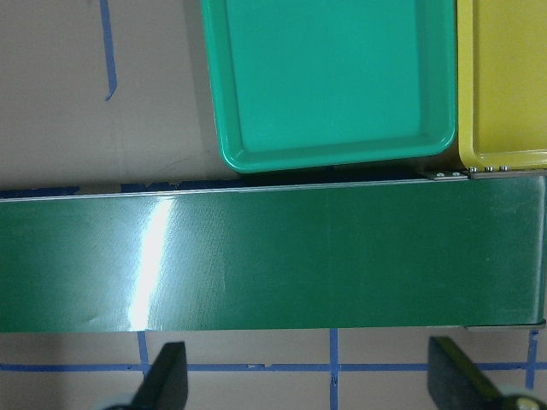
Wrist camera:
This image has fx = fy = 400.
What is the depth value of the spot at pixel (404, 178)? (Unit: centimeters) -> Depth: 39.3 cm.
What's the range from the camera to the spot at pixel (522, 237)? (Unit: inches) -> It's roughly 14.9 in from the lens.
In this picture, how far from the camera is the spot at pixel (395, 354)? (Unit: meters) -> Roughly 0.490 m from the viewpoint.
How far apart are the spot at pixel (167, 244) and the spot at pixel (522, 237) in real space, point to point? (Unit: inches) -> Estimated: 13.7 in.
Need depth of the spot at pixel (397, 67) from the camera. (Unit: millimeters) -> Close to 424 mm.
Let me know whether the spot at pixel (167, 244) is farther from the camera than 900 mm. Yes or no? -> no
